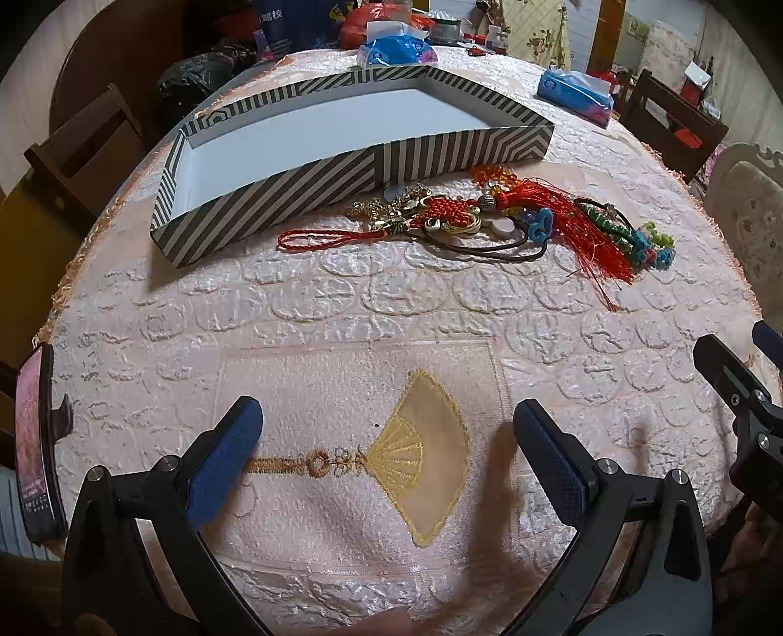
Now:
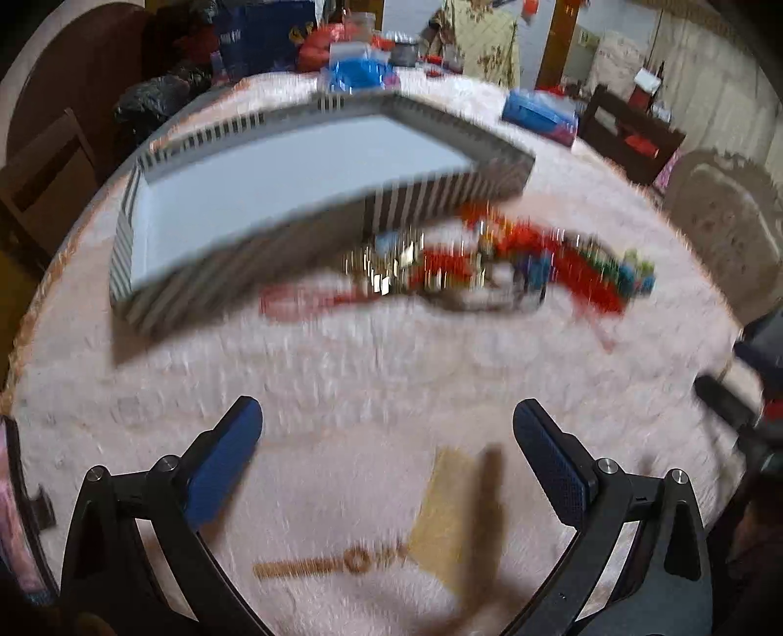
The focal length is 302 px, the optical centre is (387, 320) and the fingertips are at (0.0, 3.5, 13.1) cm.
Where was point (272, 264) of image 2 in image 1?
[292, 207]
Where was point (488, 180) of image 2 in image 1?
[502, 143]
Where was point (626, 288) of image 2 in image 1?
[636, 257]
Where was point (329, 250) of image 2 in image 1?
[344, 196]
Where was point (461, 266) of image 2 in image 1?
[460, 212]
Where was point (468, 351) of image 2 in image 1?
[457, 289]
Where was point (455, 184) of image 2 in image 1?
[467, 143]
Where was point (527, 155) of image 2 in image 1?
[546, 123]
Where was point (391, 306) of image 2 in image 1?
[391, 244]
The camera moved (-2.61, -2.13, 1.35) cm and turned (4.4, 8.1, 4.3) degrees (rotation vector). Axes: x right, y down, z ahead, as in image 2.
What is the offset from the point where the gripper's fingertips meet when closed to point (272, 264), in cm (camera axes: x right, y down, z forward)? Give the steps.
Same point in image 1: (292, 207)
Lens distortion: too large to triangulate
Estimated depth ~ 15.3 cm
Right of the camera ~ -6.2 cm
Down from the camera ~ -3.0 cm
From the fingertips = (right, down, depth) - fingertips = (-6.2, -3.0, 15.3) - (0.0, 3.5, 13.1) = (-6.2, -6.5, 2.2) cm
Would closing now pinch that exact spot? no
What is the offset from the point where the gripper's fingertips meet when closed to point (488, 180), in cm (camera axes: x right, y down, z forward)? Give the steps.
Same point in image 1: (502, 143)
Lens distortion: too large to triangulate
Estimated depth ~ 20.4 cm
Right of the camera ~ 7.7 cm
Down from the camera ~ -10.7 cm
From the fingertips = (right, down, depth) - fingertips = (7.7, -10.7, 20.4) - (0.0, 3.5, 13.1) = (7.7, -14.2, 7.3) cm
Would closing now pinch that exact spot? no
